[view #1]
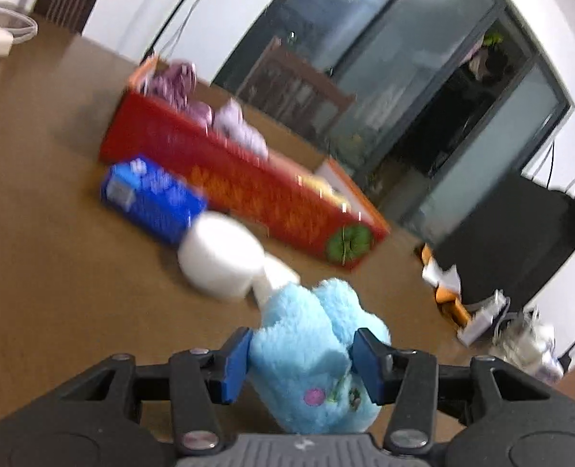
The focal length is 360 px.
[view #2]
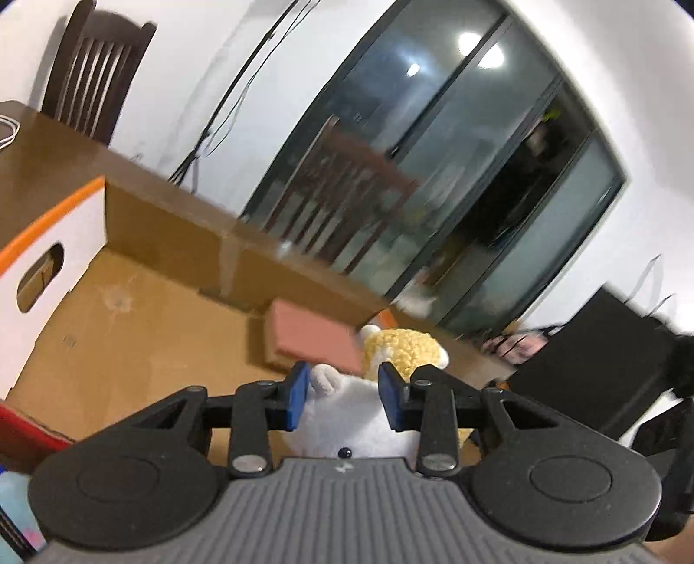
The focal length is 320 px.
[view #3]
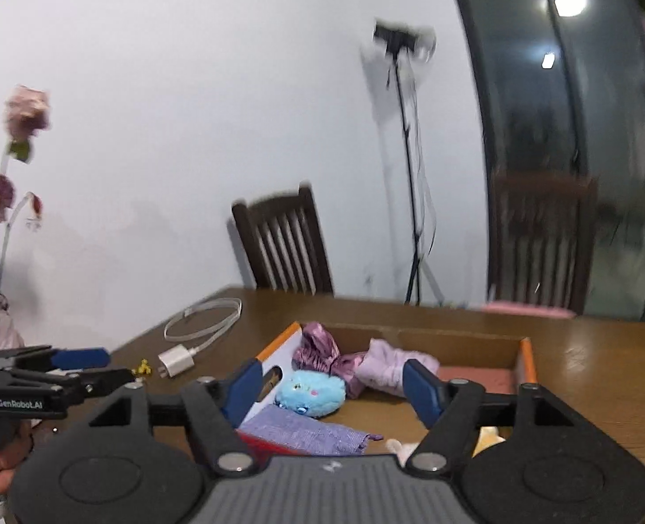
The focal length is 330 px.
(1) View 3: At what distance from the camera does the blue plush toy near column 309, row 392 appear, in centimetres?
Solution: 37.5cm
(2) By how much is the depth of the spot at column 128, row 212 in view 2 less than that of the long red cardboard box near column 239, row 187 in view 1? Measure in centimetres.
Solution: 9.4cm
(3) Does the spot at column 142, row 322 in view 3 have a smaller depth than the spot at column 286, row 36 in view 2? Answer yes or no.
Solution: yes
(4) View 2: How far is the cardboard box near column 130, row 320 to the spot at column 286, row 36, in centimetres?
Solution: 169.1cm
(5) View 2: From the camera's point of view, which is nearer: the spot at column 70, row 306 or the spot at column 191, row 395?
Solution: the spot at column 191, row 395
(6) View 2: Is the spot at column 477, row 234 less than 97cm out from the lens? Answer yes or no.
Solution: no
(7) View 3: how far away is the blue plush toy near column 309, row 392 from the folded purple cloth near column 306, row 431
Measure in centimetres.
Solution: 6.2cm
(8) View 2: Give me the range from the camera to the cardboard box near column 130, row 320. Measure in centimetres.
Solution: 22.1cm
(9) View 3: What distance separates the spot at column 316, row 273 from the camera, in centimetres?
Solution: 125.0cm
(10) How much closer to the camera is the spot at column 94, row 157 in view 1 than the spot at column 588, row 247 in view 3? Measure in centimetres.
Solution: 56.7cm
